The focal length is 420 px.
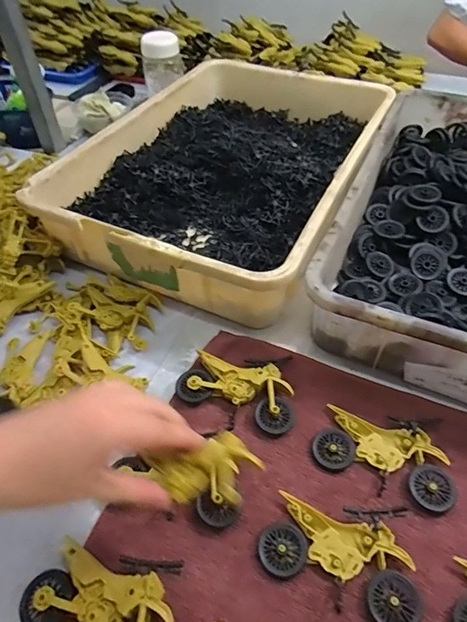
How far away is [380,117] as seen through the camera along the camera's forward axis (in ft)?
2.045

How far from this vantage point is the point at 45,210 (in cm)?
48.4

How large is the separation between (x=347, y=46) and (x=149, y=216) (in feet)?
1.883

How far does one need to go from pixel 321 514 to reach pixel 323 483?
0.028m

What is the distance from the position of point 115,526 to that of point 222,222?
39.7cm

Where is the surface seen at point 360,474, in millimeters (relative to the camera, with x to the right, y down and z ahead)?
(111, 143, 367)

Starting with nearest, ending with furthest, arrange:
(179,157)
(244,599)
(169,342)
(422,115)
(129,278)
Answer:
(244,599) < (169,342) < (129,278) < (179,157) < (422,115)

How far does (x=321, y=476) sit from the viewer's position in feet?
1.204

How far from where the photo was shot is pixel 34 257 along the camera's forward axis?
520 millimetres

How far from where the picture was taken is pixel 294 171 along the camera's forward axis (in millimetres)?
598

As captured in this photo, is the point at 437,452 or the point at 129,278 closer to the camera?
the point at 437,452

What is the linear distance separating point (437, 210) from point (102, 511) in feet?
1.640

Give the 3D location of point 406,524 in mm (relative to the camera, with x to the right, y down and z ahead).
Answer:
(142, 175, 345)

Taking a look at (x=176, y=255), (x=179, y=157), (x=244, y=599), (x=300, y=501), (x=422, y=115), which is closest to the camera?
(x=244, y=599)

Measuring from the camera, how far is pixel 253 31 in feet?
2.791

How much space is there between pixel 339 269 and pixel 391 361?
14.9 cm

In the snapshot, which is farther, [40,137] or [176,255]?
[40,137]

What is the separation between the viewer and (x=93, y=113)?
0.760 m

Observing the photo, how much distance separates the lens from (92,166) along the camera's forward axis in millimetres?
594

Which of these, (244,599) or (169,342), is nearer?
(244,599)

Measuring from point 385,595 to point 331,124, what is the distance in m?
0.692

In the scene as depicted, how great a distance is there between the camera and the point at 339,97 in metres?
0.731

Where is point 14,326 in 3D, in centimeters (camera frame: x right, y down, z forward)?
(-25.6, 1.8, 49.2)
